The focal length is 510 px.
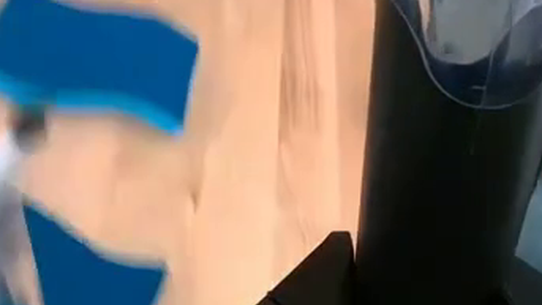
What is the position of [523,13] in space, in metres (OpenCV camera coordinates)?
(0.030, -0.016, 0.057)

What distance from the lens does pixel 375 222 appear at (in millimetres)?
74

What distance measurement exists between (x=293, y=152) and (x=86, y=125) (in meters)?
0.128

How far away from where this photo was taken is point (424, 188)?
2.65 inches

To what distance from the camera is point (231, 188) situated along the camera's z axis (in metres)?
0.315

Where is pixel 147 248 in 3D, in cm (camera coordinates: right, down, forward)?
(-6.3, 5.0, 27.6)

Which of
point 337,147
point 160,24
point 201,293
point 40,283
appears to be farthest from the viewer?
point 337,147

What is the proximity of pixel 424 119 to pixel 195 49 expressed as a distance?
0.907 feet

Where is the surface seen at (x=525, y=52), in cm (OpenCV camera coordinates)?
(3.1, -1.2, 5.8)

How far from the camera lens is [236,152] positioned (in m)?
0.329

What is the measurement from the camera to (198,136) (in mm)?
321

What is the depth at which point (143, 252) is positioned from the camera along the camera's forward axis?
275mm

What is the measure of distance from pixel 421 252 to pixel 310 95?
317 millimetres

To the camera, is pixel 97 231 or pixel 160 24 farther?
pixel 160 24

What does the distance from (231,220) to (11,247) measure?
4.35 inches

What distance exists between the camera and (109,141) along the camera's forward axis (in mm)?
295

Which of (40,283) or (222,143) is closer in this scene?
(40,283)

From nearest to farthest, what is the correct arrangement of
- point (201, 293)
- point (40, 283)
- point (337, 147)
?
point (40, 283), point (201, 293), point (337, 147)

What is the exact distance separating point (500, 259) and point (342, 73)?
348 mm

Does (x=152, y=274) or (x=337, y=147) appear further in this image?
(x=337, y=147)

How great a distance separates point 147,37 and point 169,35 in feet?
0.044

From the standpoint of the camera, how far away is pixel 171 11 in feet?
1.173

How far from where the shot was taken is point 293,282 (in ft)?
0.259
